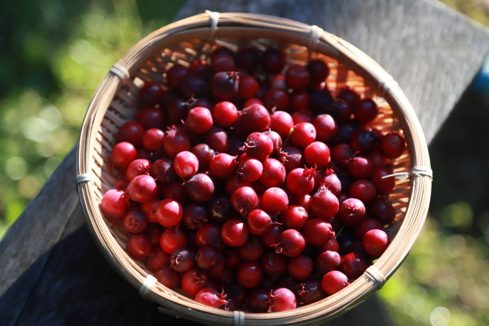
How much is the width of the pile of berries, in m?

0.12 meters

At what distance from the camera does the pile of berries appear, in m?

0.21 meters

